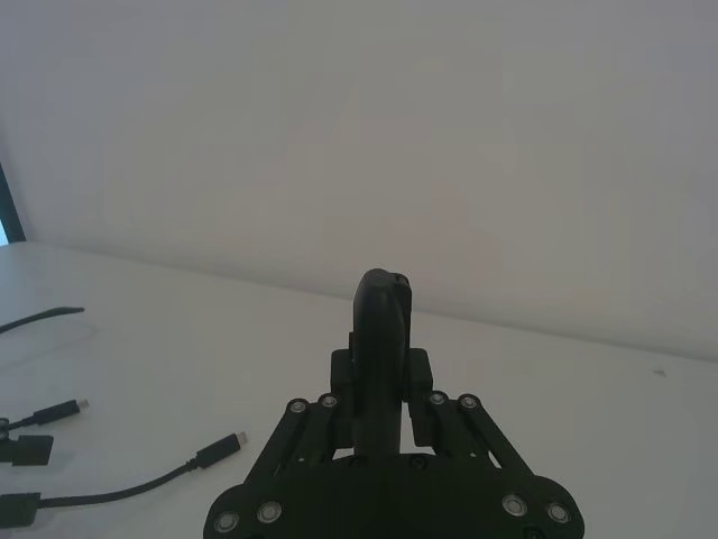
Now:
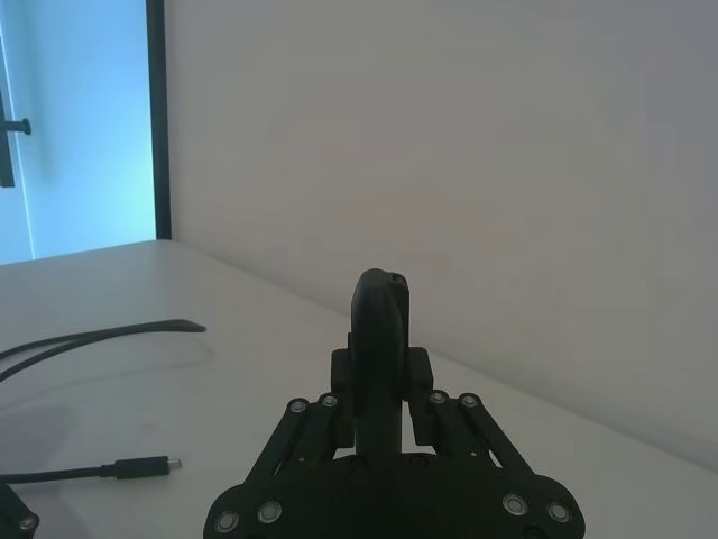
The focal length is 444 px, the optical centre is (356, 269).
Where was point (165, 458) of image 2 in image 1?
[74, 401]
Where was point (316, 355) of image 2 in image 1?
[184, 312]
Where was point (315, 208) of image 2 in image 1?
[162, 192]
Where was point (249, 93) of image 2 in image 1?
[74, 94]
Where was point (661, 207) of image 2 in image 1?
[401, 160]
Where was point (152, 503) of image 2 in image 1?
[71, 432]
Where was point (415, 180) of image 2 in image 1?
[238, 159]
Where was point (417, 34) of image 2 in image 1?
[213, 40]
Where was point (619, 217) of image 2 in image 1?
[379, 170]
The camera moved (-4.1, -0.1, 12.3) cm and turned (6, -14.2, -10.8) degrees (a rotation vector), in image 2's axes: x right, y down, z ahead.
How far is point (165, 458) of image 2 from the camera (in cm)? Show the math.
Match in image 1: (74, 401)
Lens distortion: small
Corrected for the turn = (74, 401) rotated by (-6, 14.2, 10.8) degrees = (183, 393)
Disparity in y = 393 - 458 = -65 px
Pixels from centre = 393 - 269 = 124 px
Depth = (focal length * move down - pixels from centre * move ahead) / disparity = (444 * (-0.1) - 124 * 12.3) / (-65) = (-44.4 - 1525.2) / (-65) = -1569.6 / (-65) = 24.1 cm
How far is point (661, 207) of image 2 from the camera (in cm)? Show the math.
Match in image 1: (401, 160)
Lens distortion: small
Corrected for the turn = (401, 160) rotated by (-6, 14.2, 10.8) degrees = (532, 224)
Disparity in x = 532 - 661 = -129 px
Pixels from centre = 532 - 356 = 176 px
Depth = (focal length * move right - pixels from centre * move ahead) / disparity = (444 * (-4.1) - 176 * 12.3) / (-129) = (-1820.4 - 2164.8) / (-129) = -3985.2 / (-129) = 30.9 cm
